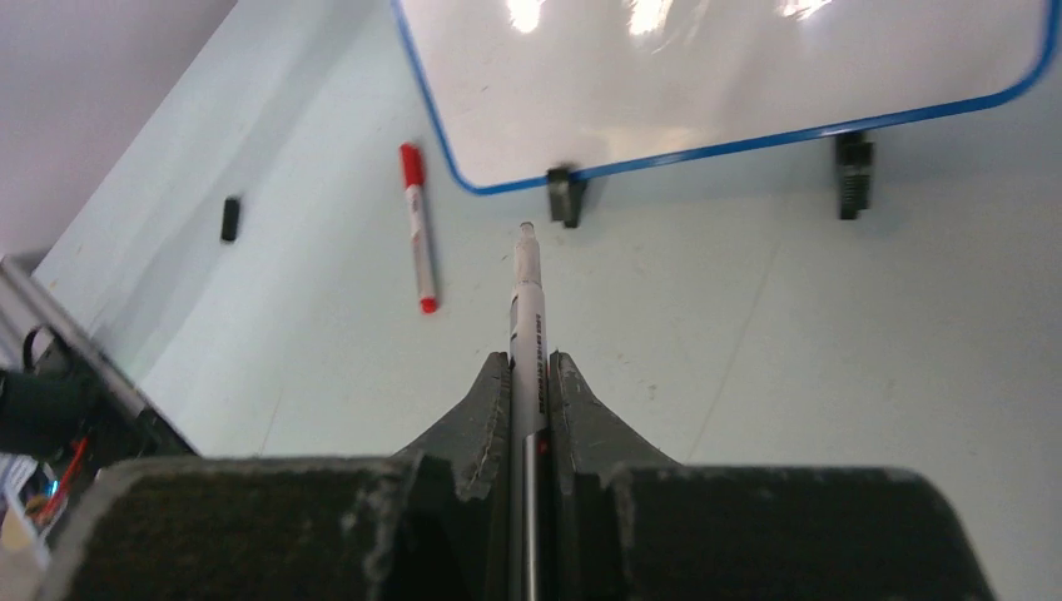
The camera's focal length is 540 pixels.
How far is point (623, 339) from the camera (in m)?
0.292
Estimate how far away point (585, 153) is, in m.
0.297
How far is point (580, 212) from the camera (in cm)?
33.2
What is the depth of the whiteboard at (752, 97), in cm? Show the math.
True size ≈ 28.5 cm
Edges: (425, 97), (1015, 97)
Size in pixels = 1015 - 425 = 590 px
Depth = focal length · true size / size in pixels = 540 · 28.5 / 590 = 26.1 cm
